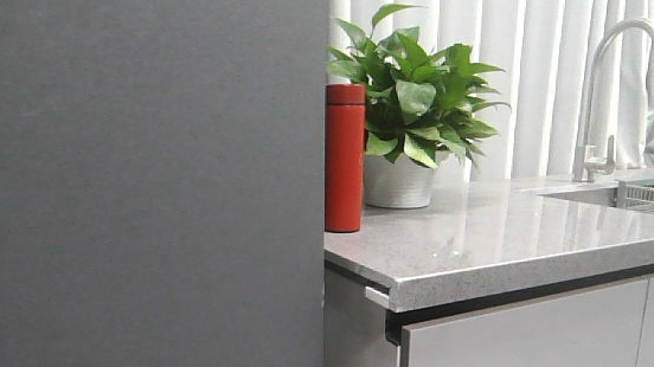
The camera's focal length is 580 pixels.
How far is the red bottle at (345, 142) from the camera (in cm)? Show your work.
Real span ~ 21.9 cm
Opposite edges: (344, 231), (346, 84)
Apparent span = sqrt((346 - 344)**2 + (231 - 84)**2) = 147 px
Depth = focal length * real span / apparent span = 580 * 21.9 / 147 = 86.4 cm
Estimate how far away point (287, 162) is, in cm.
58.1
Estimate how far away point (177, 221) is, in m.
0.534
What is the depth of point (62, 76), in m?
0.451
